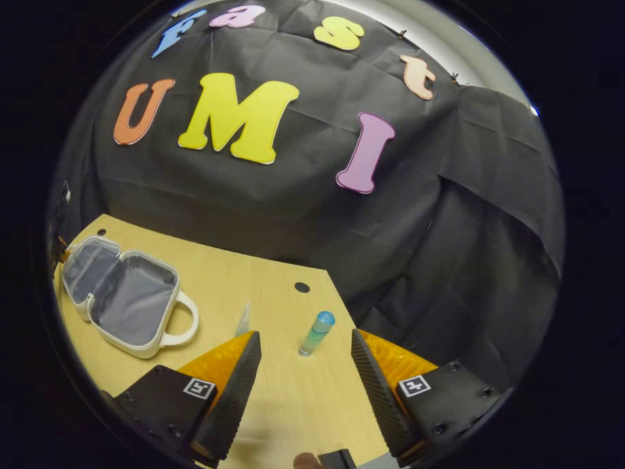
The spot at [188, 208] is at a depth of 686 mm.
The distance from the camera to the spot at [424, 289] is 892 mm.
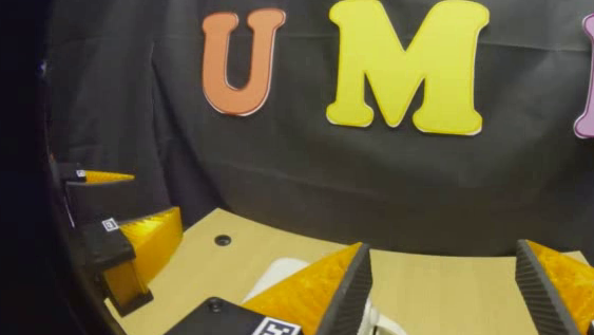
The spot at [449, 246] is at a depth of 801 mm.
The distance from the camera to the spot at [228, 44] is 916 mm.
